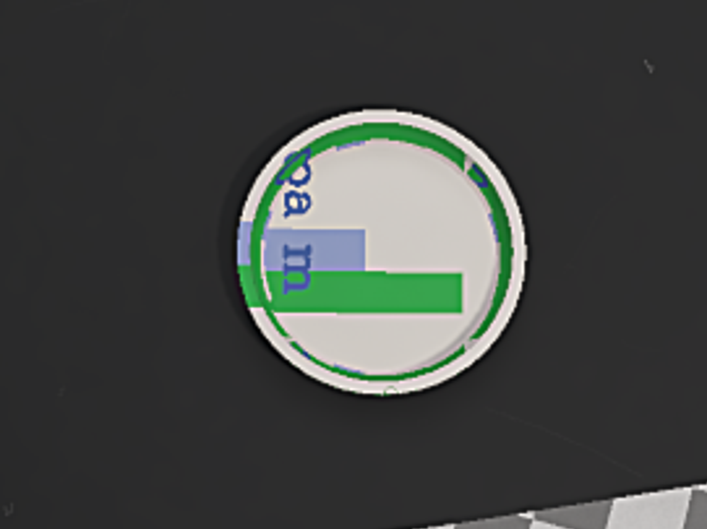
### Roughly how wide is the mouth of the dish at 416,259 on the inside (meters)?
0.086

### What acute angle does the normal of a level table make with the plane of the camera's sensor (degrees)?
80

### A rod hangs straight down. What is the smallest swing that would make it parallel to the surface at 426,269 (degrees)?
90

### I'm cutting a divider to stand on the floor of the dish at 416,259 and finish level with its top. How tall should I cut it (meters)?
0.011

